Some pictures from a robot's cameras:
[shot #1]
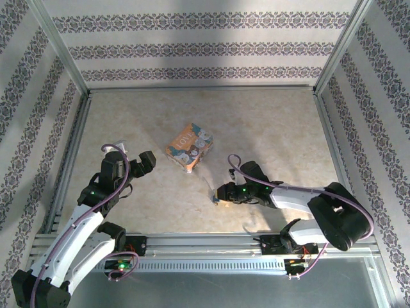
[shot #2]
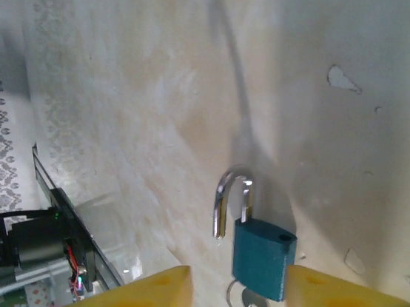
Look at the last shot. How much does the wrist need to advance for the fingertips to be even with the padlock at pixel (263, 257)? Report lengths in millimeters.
12 millimeters.
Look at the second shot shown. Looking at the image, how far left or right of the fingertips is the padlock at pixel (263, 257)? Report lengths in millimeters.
Right by 9 millimeters.
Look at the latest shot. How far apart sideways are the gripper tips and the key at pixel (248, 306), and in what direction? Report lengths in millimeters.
Right by 5 millimeters.
